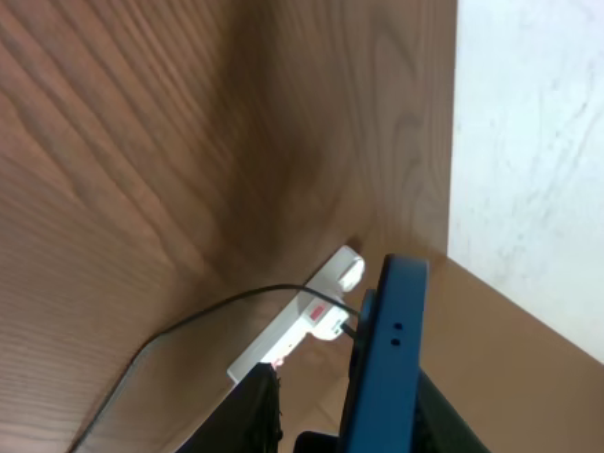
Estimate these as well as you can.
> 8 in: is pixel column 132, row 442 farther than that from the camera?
Yes.
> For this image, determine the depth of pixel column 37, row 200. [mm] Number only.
245
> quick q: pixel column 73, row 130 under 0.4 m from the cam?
Yes.
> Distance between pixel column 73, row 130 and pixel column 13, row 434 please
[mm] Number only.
242
